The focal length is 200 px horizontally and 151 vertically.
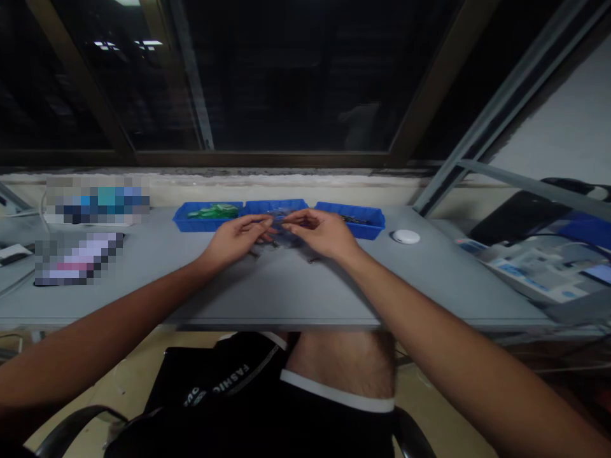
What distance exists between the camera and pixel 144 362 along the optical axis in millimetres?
793

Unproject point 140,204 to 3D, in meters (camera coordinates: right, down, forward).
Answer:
(-0.434, -0.087, 0.460)

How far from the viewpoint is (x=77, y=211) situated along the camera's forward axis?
36.6 centimetres

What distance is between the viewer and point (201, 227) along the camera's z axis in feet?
1.356

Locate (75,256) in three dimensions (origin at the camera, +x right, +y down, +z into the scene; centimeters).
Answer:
(-45.2, 7.3, 31.8)

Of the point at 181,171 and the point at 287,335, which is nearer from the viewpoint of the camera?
the point at 287,335

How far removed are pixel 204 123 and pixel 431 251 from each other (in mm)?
645

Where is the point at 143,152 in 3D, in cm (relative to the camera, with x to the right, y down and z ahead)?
(-42.0, -26.6, 45.5)

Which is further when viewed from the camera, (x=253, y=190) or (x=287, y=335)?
(x=253, y=190)

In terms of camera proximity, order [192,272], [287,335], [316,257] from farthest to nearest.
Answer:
[287,335] → [316,257] → [192,272]

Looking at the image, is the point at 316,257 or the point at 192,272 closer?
the point at 192,272

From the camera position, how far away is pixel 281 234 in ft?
1.462

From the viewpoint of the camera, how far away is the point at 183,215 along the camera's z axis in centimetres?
41.3

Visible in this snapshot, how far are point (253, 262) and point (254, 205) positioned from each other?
20.7 centimetres

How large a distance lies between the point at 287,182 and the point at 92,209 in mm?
491

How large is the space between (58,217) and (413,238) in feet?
2.510

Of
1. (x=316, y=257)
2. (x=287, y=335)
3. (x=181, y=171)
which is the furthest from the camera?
(x=181, y=171)

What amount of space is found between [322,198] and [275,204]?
0.166 m

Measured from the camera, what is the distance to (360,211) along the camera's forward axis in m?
0.514

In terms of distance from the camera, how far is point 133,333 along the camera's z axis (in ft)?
0.684

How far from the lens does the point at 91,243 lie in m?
0.342

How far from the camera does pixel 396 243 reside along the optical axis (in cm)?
46.2

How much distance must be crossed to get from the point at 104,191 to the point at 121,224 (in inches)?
4.37
